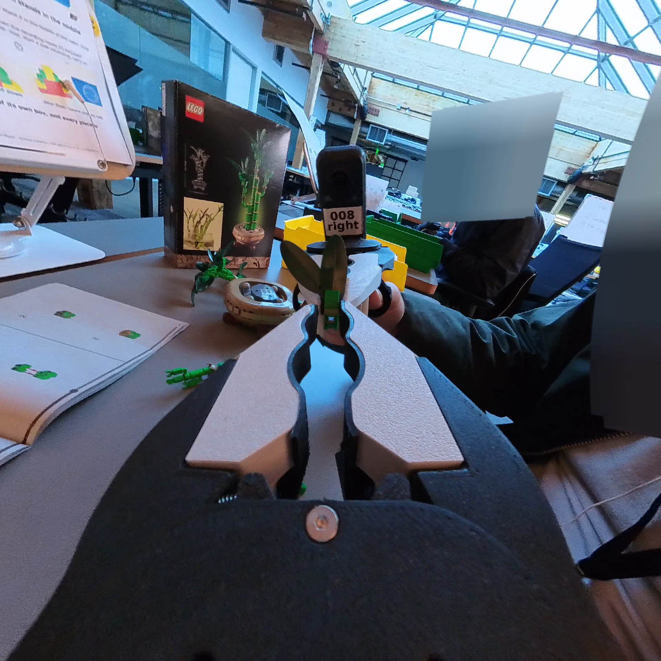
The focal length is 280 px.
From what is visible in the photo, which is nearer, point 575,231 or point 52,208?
point 52,208

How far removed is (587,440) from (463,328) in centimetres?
16.1

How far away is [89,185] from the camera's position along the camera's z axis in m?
2.522

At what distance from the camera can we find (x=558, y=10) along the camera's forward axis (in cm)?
433.6

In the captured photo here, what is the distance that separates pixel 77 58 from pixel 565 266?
1.510 m

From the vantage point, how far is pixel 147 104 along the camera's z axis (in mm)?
3788

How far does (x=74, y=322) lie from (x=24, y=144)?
203 mm

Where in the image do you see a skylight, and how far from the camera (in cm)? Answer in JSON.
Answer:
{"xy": [536, 35], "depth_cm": 431.3}

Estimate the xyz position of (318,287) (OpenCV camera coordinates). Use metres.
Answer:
(-0.006, -0.023, 0.151)

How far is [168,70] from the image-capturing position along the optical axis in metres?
4.049

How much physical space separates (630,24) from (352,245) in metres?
7.463

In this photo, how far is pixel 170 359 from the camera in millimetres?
299

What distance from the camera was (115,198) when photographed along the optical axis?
296.1cm

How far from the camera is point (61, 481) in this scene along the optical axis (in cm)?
17.9

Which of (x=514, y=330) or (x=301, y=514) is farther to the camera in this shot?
(x=514, y=330)

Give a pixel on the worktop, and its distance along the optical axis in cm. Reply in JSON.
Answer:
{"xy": [107, 447], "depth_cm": 20.5}

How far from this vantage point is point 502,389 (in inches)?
13.82

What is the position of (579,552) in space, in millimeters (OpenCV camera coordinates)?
(210, 187, 234)

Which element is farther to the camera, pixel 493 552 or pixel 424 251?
pixel 424 251
